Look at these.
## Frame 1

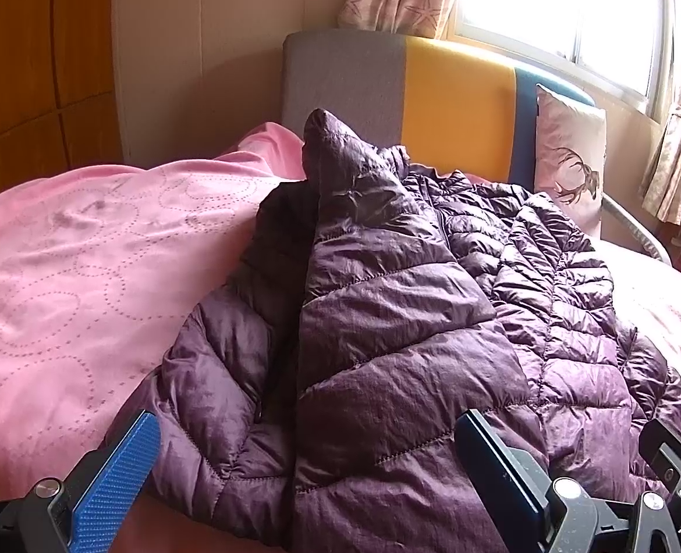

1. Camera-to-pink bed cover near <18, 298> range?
28.0 centimetres
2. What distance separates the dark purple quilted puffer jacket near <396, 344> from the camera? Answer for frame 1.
19.9 centimetres
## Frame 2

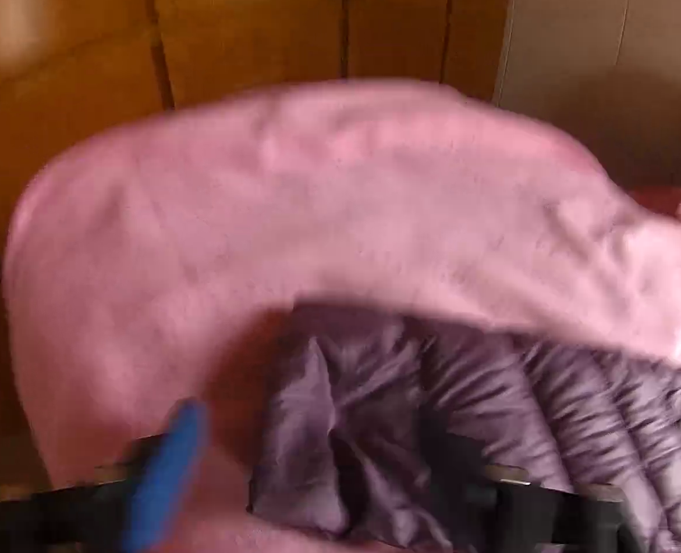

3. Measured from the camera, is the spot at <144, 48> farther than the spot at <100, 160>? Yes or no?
yes
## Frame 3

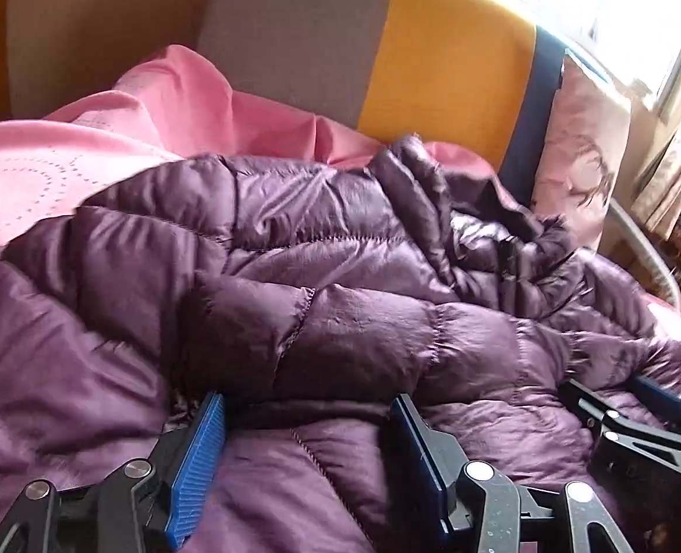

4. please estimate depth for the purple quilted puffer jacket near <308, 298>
12.4 centimetres
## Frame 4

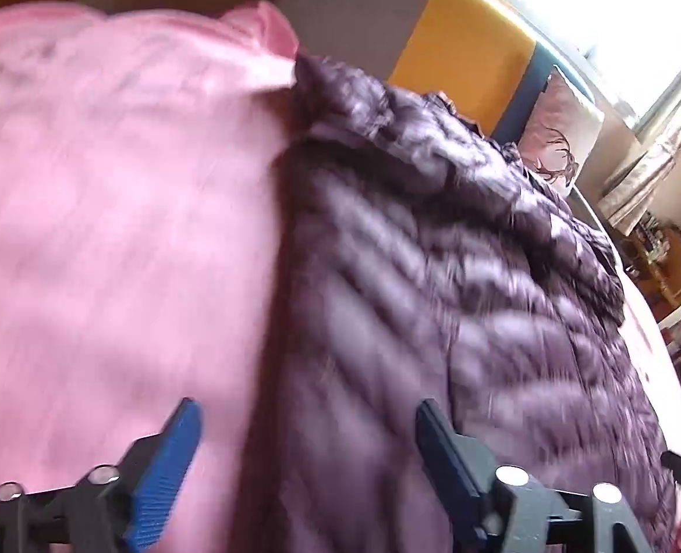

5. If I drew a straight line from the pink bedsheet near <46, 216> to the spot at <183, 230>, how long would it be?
7.6 centimetres
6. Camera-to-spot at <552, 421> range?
16.3 centimetres
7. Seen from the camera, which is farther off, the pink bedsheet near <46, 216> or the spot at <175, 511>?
the pink bedsheet near <46, 216>
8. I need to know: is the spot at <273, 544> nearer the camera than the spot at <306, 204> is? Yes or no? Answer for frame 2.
yes
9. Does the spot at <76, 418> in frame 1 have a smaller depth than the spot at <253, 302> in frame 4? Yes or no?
no
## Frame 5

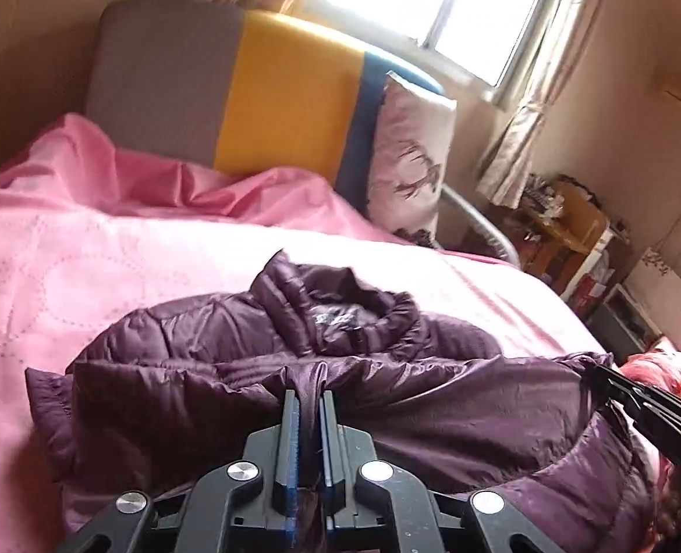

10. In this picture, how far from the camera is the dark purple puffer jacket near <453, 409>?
17.1 centimetres
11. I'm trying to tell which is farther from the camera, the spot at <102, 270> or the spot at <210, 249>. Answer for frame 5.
the spot at <210, 249>
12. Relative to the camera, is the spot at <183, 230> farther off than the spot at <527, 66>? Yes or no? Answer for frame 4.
no
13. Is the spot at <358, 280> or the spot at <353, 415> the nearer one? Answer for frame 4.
the spot at <353, 415>
